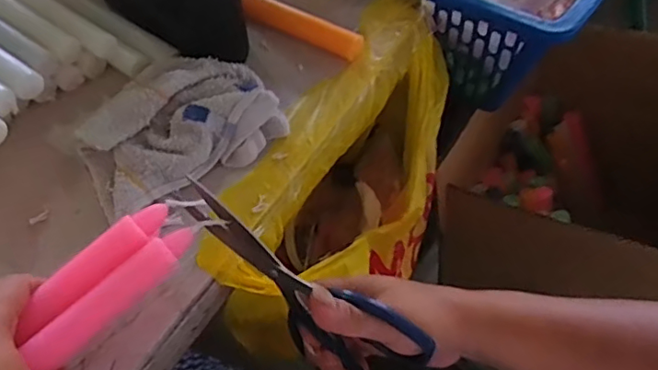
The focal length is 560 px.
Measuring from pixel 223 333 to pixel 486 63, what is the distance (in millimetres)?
442

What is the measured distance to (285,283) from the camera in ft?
1.165

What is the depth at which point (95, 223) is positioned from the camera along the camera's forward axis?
0.405m

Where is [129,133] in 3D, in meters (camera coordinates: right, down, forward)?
(-0.152, -0.039, 0.419)

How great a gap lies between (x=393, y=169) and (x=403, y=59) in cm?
15.2

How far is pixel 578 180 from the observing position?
963 millimetres

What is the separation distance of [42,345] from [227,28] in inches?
11.61

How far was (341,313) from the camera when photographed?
321 mm

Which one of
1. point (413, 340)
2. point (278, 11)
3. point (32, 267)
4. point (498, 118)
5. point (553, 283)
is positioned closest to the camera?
point (413, 340)

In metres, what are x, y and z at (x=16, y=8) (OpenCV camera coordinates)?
(-0.277, -0.156, 0.484)

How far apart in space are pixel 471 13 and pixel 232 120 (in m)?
0.276

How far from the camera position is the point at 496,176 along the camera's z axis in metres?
0.803

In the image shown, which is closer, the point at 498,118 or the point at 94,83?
the point at 94,83

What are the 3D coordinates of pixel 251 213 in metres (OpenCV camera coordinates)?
(-0.058, 0.021, 0.417)

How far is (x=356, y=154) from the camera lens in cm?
66.8

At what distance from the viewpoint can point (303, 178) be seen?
1.489 feet

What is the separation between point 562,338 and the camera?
350 millimetres

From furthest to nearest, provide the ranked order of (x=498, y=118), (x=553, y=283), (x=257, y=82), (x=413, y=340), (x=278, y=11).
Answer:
(x=498, y=118)
(x=553, y=283)
(x=278, y=11)
(x=257, y=82)
(x=413, y=340)

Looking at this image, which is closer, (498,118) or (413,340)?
(413,340)

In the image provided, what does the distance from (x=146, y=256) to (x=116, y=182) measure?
0.343 ft

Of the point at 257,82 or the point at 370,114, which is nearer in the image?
the point at 257,82

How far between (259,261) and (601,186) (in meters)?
0.791

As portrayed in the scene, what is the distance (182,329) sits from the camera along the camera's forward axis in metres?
0.379
